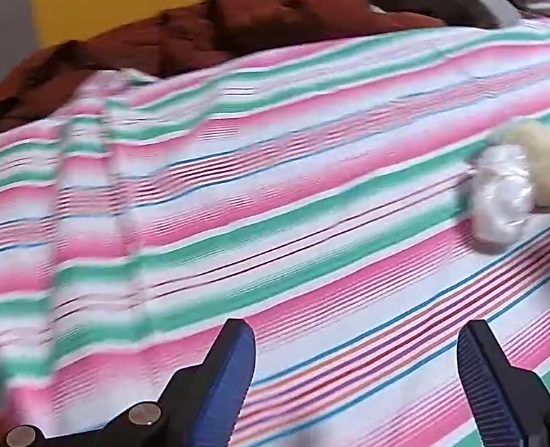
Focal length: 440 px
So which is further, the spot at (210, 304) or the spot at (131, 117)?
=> spot at (131, 117)
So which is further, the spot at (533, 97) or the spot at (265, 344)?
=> spot at (533, 97)
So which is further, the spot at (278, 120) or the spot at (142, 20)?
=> spot at (142, 20)
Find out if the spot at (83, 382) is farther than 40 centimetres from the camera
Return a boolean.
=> False
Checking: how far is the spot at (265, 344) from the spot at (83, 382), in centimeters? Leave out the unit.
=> 10.5
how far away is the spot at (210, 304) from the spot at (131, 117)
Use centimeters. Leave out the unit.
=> 21.1
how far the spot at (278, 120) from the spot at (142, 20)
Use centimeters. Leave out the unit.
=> 61.1
